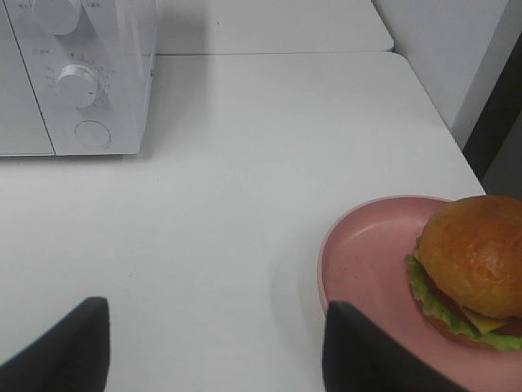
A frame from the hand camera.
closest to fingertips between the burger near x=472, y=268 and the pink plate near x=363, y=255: burger
